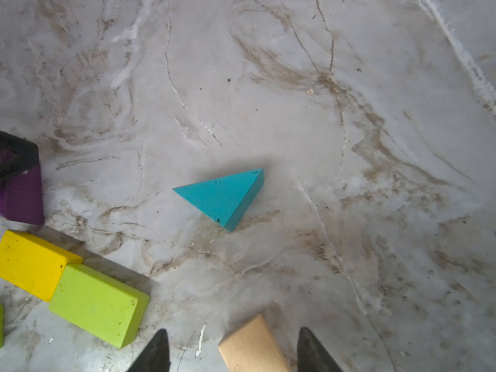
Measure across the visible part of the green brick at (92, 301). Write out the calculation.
Physical size ≈ 6.2 cm
Edge pixels: (57, 285), (139, 324)
Size in pixels = √((139 - 57)² + (324 - 285)²) = 91 px
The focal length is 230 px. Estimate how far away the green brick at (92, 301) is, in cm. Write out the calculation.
Depth = focal length × physical size / size in pixels = 230 × 6.2 / 91 = 15.7 cm
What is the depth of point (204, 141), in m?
0.18
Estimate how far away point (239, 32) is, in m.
0.20
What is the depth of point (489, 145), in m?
0.15
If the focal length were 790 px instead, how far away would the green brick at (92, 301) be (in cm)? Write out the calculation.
Depth = focal length × physical size / size in pixels = 790 × 6.2 / 91 = 53.8 cm
